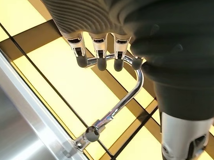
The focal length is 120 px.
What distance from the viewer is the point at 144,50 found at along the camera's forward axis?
0.215 ft

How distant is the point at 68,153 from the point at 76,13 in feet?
1.279

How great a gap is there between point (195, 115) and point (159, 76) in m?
0.028

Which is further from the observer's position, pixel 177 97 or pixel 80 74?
pixel 80 74

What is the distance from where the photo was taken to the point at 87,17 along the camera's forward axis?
77 millimetres

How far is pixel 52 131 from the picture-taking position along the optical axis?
1.204 ft

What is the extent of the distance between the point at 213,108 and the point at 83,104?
672 mm

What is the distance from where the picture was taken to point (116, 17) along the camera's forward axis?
0.219ft

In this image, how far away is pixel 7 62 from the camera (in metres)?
0.492

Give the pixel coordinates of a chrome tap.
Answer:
[127, 96]

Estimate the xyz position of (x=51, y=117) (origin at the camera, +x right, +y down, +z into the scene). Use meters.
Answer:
(-0.186, 0.125, 0.397)

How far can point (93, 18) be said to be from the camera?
0.255 ft

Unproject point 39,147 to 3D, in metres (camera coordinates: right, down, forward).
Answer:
(-0.194, 0.194, 0.333)

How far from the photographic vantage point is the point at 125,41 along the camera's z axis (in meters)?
0.158

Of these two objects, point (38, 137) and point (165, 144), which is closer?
point (165, 144)

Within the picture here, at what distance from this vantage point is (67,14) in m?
0.079

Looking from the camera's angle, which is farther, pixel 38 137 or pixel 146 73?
pixel 38 137

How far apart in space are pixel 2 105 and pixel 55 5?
0.433m
